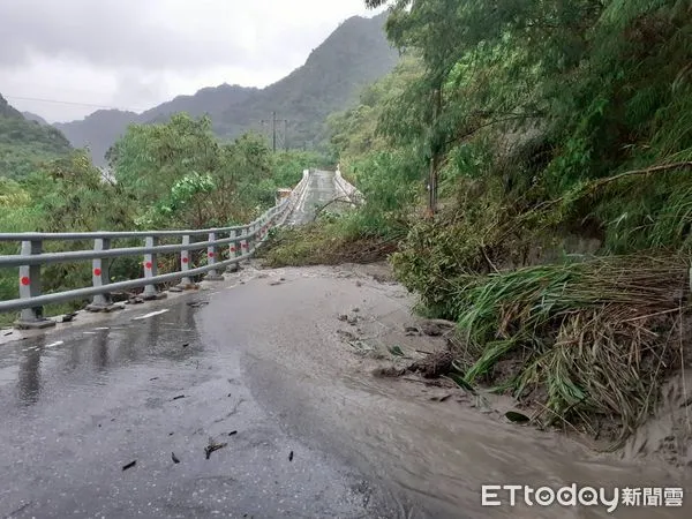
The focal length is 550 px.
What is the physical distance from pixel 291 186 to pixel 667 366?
61.9m

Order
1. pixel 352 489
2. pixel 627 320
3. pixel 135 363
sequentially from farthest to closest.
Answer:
pixel 135 363, pixel 627 320, pixel 352 489

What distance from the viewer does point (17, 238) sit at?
18.7 feet

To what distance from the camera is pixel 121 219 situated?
18984mm

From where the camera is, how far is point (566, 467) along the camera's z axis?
3184 mm

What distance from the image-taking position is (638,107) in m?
5.51

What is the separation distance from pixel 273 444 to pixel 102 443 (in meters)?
1.00

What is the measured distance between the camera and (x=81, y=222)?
17.6 meters

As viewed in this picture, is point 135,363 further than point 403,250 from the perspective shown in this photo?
No

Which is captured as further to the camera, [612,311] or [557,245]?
[557,245]

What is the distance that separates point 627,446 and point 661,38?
4.43m

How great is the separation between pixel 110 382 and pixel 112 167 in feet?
87.8

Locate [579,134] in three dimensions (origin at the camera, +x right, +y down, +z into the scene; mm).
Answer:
(2563, -1373, 6012)

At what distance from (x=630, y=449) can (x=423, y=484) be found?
134 cm

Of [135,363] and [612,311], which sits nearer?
[612,311]

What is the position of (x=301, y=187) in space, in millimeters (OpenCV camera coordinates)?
(-3878, -6295, 47844)

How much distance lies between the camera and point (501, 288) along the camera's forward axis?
16.1ft

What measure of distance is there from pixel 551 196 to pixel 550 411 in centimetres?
334

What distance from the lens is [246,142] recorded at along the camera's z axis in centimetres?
2567

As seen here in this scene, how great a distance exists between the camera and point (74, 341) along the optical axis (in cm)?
562

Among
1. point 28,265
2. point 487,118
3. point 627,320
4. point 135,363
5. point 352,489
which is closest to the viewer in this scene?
point 352,489

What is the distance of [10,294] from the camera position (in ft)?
61.5

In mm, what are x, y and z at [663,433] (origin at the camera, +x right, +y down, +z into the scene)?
(1889, 1032, 3258)
